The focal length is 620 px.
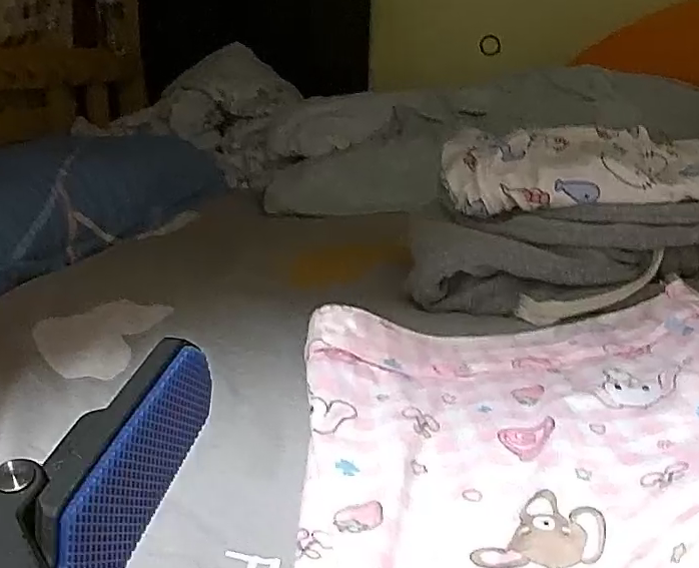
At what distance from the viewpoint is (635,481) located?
0.762 ft

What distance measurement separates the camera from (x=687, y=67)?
2.607 feet

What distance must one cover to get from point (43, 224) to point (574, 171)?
0.515 meters

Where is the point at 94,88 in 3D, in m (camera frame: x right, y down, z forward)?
(-0.519, -0.357, 1.104)

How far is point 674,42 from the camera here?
81.6cm

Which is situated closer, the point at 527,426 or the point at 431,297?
the point at 527,426

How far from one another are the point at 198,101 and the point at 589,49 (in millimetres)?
675

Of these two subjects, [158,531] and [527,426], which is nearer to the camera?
[158,531]

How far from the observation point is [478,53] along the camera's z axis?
1.051 metres

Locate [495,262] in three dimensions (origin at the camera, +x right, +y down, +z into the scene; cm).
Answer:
(10.4, -1.4, 43.1)

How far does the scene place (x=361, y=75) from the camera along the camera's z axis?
111.4cm

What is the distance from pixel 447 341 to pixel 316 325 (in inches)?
3.35

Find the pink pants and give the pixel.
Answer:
(568,500)

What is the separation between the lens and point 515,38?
1021 mm

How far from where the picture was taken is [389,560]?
0.209 metres

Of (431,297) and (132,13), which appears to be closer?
(431,297)

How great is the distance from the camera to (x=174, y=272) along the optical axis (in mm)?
564

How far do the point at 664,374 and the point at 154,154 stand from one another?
706 mm
